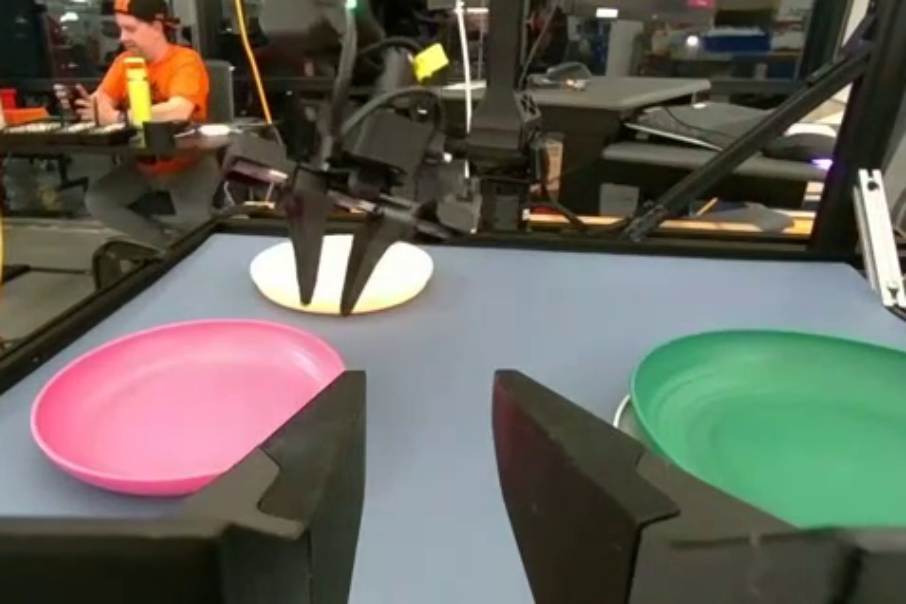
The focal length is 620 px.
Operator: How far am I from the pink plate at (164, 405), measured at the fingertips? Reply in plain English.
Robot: approx 34.8 centimetres
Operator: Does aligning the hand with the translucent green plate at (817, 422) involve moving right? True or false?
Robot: True
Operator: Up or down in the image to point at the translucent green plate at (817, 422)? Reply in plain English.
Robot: Shift down.
